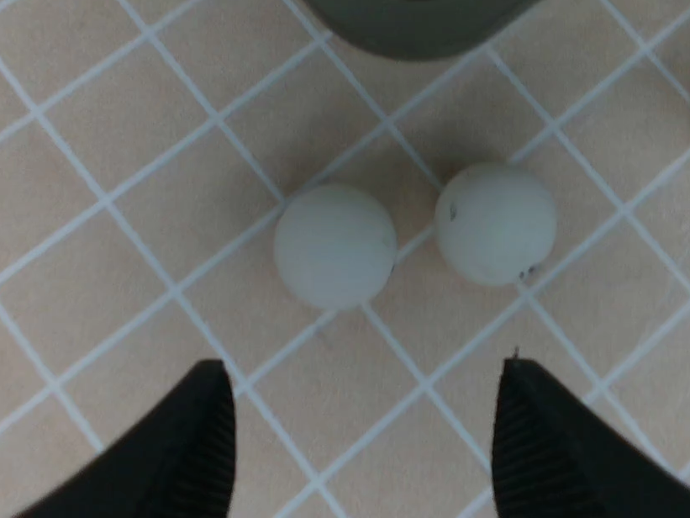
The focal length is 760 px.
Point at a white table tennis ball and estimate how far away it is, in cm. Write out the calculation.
Position in the image: (495, 216)
Edge pixels: (451, 266), (536, 180)
Apparent size = √((536 − 451)² + (266 − 180)²) = 121 px
Actual size ≈ 3.9 cm
Distance from the camera = focal length × actual size ÷ apparent size = 760 × 3.9 ÷ 121 = 24.5 cm
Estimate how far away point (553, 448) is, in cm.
9.0
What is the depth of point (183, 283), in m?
0.261
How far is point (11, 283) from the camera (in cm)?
25.7
